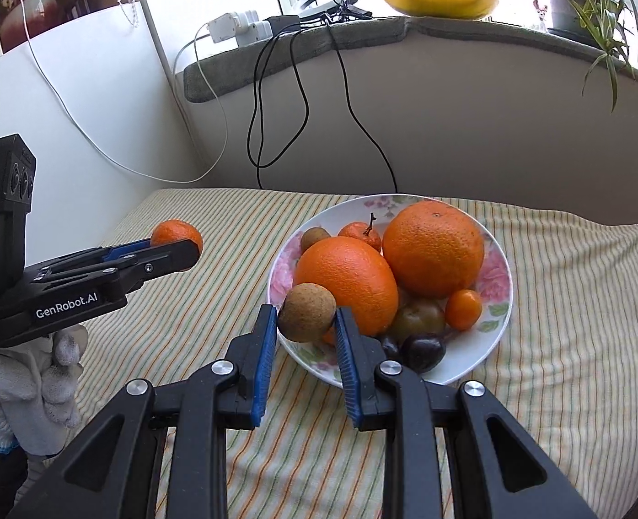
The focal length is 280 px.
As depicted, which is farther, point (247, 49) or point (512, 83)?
point (247, 49)

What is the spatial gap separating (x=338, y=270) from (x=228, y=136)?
45.0 cm

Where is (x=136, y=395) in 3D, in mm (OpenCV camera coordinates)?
(-49, 38, 59)

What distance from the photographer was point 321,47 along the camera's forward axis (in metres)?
0.313

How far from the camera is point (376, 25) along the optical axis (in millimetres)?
271

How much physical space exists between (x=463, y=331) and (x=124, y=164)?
1.799 ft

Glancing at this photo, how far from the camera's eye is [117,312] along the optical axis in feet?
0.843

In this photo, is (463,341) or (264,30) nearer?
(463,341)

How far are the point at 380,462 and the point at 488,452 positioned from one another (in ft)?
0.369

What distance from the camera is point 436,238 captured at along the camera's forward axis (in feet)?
0.518

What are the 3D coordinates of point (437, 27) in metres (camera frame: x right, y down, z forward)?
(0.158, -0.290, 0.242)

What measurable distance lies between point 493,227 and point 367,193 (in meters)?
0.273

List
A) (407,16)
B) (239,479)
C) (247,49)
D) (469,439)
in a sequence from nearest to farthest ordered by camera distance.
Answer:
(469,439), (239,479), (407,16), (247,49)

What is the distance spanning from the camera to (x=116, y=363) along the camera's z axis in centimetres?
20.6

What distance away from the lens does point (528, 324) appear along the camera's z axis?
0.166 m

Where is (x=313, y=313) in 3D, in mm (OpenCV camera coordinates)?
(-2, 22, 115)

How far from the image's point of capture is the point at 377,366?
8.2 cm

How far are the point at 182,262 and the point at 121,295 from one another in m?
0.057

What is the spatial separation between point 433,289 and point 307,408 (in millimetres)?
110

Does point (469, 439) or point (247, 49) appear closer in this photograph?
point (469, 439)

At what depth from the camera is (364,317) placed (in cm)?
14.9

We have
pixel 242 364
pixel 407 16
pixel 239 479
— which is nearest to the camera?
pixel 242 364

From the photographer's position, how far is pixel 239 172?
0.544 metres
